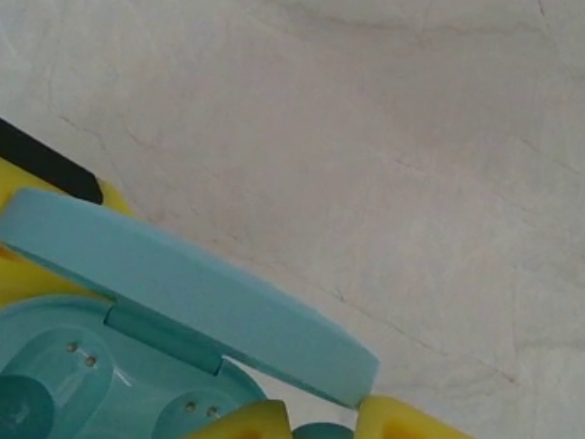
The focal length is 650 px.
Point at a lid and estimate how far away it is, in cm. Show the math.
Location: (207, 308)
Edges: (3, 211), (368, 393)
Size in the image = √((368 − 3)² + (393 − 211)²) = 408 px
True size ≈ 5.4 cm
Distance = focal length × true size / size in the image = 650 × 5.4 / 408 = 8.6 cm
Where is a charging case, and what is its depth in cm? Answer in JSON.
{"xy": [76, 385], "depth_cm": 10.8}
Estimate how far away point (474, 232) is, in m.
0.343
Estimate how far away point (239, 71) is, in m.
0.367
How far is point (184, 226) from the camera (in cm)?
35.8
